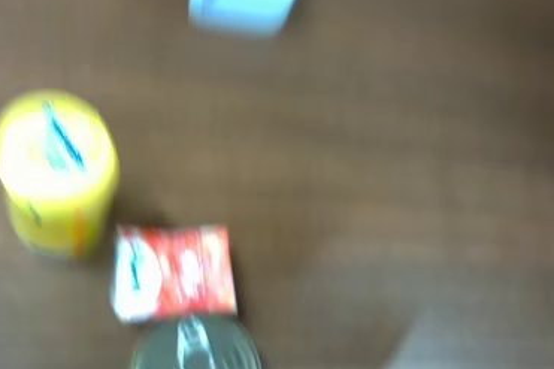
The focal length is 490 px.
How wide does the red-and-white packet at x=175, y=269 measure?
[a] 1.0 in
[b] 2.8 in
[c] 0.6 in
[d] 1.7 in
b
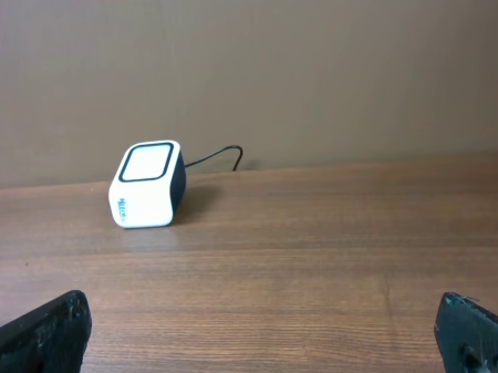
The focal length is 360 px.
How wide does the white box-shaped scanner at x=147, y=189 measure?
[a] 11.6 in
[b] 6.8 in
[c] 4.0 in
c
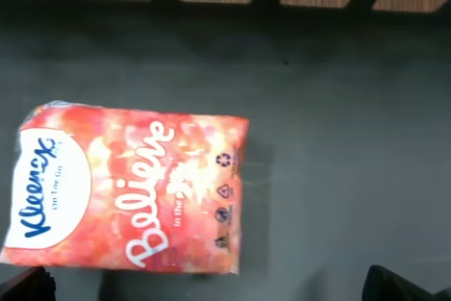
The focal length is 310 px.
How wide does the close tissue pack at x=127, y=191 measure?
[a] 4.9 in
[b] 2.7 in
b
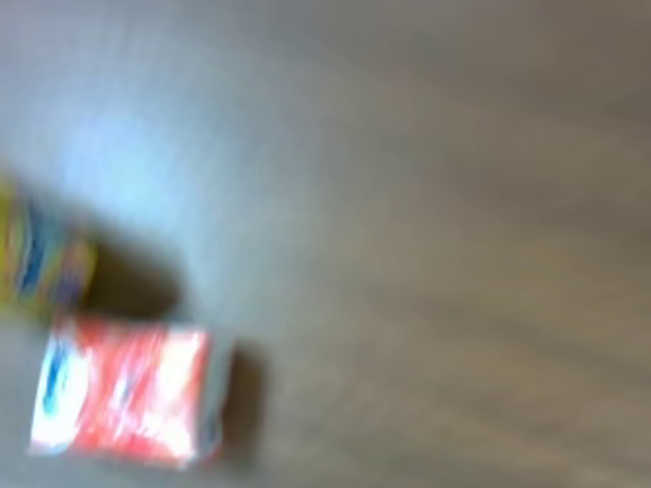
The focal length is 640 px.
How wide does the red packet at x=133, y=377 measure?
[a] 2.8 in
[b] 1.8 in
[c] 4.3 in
a
